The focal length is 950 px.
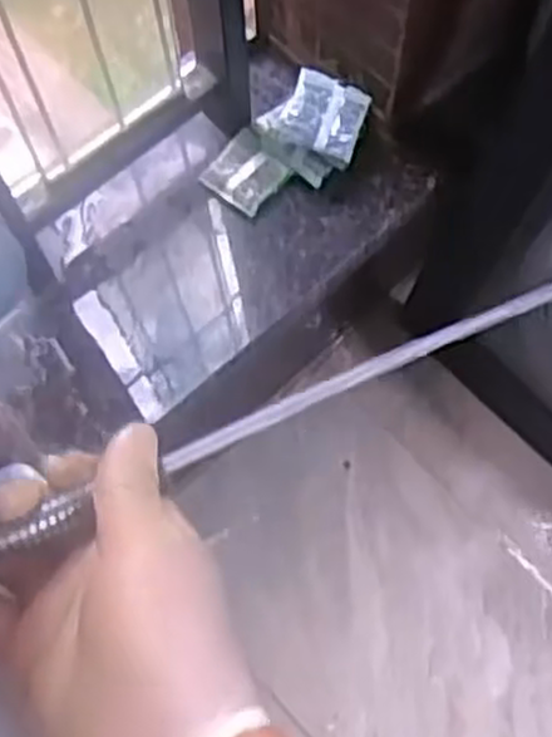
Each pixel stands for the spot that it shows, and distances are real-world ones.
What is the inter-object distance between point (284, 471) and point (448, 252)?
306 millimetres

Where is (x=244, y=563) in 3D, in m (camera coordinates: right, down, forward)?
(-0.035, 0.213, 1.060)

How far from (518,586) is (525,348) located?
0.259 m

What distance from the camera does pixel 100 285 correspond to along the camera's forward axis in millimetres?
871

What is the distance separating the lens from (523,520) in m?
1.050

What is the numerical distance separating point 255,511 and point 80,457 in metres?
0.724

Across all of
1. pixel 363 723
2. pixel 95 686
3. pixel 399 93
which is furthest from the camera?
pixel 363 723

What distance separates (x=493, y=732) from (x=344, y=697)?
0.159 metres

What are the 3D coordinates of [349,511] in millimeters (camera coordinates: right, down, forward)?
(82, 159, 1065)

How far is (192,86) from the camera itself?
2.757 feet

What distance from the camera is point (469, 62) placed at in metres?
0.885

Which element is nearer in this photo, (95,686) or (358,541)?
(95,686)

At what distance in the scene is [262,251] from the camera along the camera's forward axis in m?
0.883

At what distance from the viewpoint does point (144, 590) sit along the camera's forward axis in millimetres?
309

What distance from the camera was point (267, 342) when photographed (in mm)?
862

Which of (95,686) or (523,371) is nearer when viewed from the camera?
(95,686)

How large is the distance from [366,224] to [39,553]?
60.4 cm

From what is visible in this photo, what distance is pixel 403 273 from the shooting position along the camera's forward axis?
45.11 inches

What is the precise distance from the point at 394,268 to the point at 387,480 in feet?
0.840

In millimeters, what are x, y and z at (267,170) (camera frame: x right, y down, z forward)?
(-8, -187, 889)

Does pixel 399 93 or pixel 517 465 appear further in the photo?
pixel 517 465

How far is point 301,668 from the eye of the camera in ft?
3.337

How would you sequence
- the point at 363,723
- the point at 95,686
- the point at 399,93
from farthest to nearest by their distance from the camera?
1. the point at 363,723
2. the point at 399,93
3. the point at 95,686
